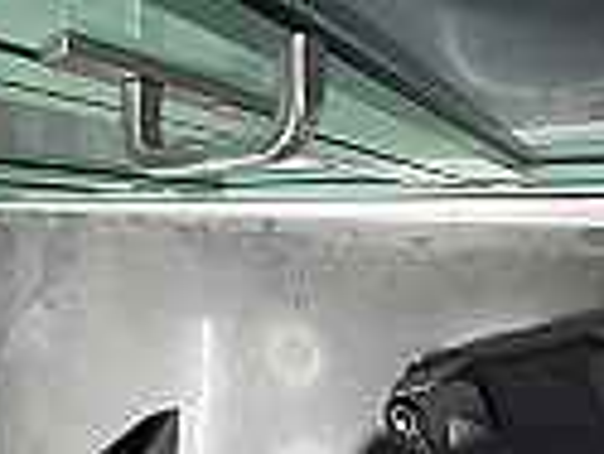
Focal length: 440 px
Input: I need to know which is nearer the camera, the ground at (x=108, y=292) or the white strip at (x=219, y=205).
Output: The white strip
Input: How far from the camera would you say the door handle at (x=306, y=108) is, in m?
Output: ~0.19 m
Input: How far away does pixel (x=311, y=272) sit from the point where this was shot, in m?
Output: ~1.45 m
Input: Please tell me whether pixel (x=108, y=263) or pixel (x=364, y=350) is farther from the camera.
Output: Pixel (x=108, y=263)
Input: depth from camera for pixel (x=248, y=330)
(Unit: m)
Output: ~1.63 m
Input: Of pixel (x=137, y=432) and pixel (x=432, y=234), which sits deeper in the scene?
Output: Pixel (x=432, y=234)
